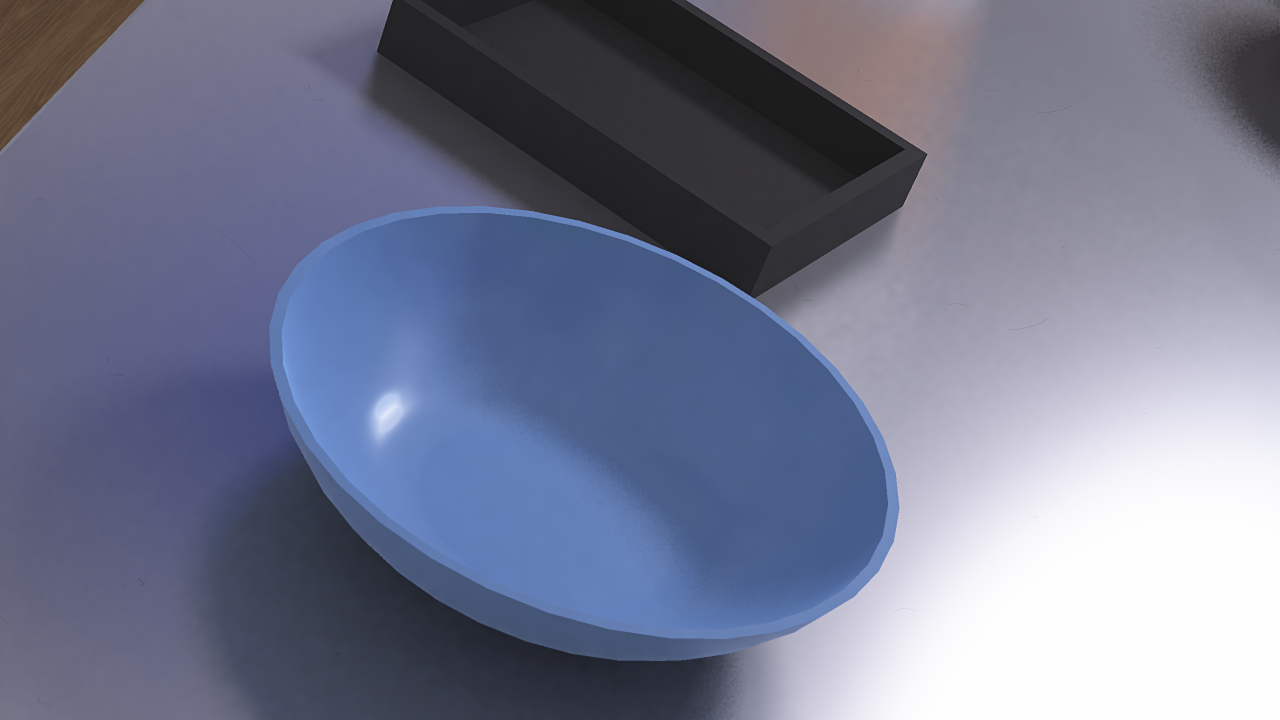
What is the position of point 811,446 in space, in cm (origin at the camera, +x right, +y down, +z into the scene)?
(4.5, 2.3, 62.1)

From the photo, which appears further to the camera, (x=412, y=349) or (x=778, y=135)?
(x=778, y=135)

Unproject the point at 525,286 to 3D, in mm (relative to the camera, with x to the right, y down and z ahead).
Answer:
(-31, -20, 640)

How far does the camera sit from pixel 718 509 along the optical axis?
0.62 metres

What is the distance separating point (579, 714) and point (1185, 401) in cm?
28.9

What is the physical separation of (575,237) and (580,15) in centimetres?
20.2

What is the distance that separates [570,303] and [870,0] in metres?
0.33

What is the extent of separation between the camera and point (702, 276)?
0.64 m

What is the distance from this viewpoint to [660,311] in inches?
25.39

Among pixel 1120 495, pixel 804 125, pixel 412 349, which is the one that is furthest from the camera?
pixel 804 125

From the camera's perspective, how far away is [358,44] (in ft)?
2.50

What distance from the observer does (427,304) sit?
624 millimetres

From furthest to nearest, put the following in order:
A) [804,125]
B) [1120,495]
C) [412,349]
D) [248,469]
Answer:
[804,125] > [1120,495] > [412,349] > [248,469]

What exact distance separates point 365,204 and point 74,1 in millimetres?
1462

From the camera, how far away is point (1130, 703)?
62.4cm

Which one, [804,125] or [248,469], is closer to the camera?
[248,469]

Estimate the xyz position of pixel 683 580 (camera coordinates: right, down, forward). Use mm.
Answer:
(11, 55, 596)

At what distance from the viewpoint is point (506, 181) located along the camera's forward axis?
727 mm

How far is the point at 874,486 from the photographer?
1.959 feet

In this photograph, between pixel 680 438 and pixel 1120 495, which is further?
pixel 1120 495

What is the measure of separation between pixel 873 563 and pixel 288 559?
0.14 meters

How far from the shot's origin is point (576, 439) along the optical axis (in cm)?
62.8

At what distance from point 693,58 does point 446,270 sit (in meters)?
0.22
